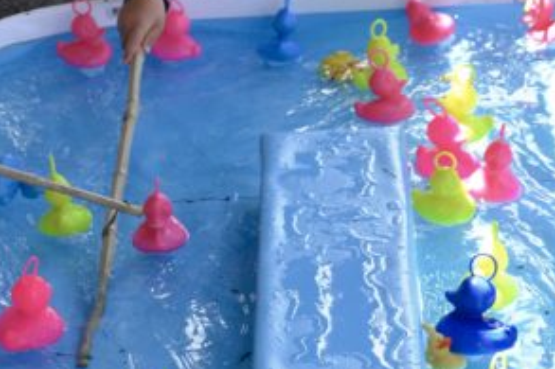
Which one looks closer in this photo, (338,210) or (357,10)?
(338,210)

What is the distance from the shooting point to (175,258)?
1376 millimetres

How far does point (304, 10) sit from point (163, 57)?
18 cm

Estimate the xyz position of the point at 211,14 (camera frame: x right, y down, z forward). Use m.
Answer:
(-0.08, -0.20, 1.68)

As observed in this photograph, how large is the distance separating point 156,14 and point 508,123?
0.40 m

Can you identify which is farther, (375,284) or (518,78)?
(518,78)

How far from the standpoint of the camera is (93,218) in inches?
56.4

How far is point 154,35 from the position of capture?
158 cm

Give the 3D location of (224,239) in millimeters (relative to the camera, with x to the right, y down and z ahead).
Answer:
(-52, 54, 1397)

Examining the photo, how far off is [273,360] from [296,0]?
1.99 ft

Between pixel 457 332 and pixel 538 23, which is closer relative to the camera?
pixel 457 332

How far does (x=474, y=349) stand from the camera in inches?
48.8

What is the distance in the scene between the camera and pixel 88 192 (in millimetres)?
1374

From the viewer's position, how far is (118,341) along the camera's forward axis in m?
1.28

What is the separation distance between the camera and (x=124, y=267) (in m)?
1.36

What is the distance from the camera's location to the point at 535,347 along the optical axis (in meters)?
1.26

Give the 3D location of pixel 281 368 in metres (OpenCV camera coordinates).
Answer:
(0.00, 0.15, 1.19)

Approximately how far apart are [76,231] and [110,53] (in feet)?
1.00

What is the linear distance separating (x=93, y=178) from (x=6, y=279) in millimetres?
165

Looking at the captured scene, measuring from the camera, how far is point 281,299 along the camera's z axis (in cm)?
127

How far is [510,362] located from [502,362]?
0.07ft
